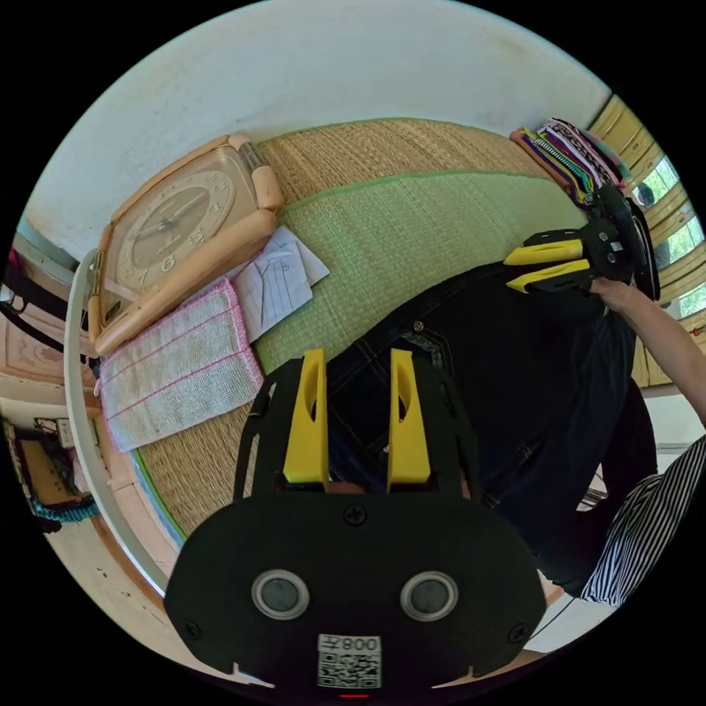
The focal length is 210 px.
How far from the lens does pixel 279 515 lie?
1.81 inches

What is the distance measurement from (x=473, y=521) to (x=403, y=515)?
2.2cm

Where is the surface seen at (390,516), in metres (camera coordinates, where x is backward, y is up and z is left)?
(-0.047, -0.042, -0.010)

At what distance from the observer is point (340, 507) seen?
0.049m

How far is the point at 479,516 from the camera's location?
0.143 ft

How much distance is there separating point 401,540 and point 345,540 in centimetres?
1.5

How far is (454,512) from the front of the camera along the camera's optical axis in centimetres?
4.6

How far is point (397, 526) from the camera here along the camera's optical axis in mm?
44

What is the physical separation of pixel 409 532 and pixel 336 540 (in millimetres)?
20

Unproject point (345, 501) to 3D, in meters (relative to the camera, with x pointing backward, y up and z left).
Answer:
(-0.050, -0.040, 0.003)

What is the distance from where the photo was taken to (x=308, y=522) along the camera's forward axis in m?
0.045

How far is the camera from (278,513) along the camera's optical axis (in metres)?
0.046

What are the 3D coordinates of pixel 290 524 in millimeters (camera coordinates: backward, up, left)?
(-44, -45, 18)

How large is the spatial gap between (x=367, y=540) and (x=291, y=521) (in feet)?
0.069

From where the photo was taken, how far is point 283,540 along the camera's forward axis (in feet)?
0.132

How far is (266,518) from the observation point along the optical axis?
0.045m
